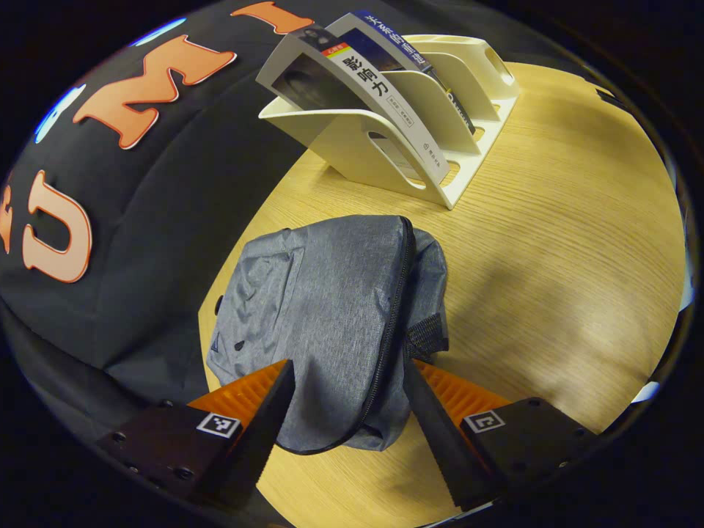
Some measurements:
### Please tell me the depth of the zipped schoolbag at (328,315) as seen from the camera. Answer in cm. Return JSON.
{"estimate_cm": 20.2}

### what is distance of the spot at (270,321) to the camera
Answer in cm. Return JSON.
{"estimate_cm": 27.8}

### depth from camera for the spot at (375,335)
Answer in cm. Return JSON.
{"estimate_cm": 16.2}

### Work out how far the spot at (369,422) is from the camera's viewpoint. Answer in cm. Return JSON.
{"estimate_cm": 15.2}

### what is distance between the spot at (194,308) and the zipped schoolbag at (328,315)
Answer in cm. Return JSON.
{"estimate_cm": 62.0}

